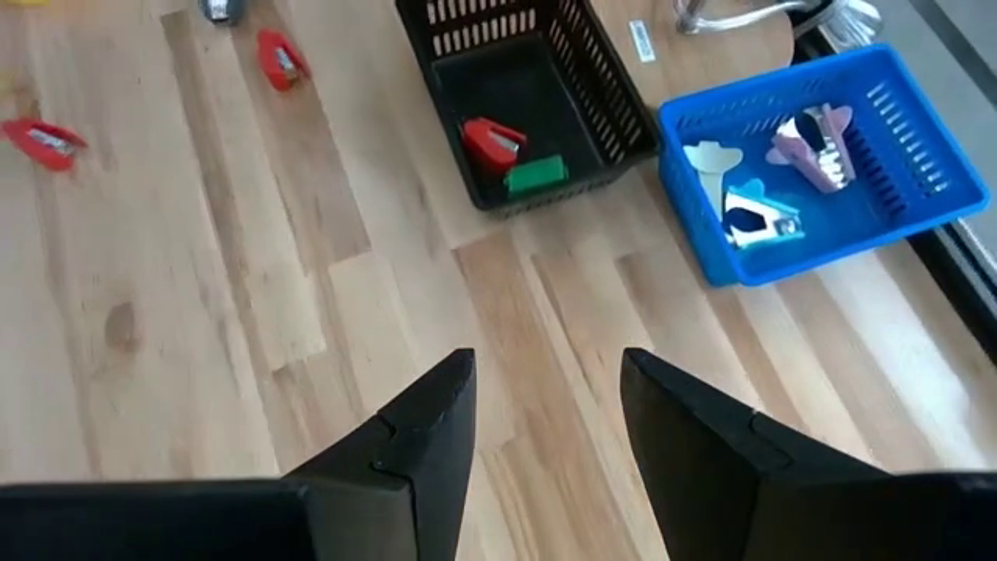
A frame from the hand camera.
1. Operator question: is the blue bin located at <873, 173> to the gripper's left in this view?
no
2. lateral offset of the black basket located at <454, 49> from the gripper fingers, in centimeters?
left 4.8
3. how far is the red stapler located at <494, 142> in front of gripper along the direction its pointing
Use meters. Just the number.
0.231
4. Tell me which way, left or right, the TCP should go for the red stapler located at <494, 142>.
left
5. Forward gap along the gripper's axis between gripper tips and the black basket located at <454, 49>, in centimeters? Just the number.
28.4
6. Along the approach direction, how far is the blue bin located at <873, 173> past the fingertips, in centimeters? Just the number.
22.9
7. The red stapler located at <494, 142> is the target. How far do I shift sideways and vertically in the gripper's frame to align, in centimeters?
left 1.9, then up 2.5
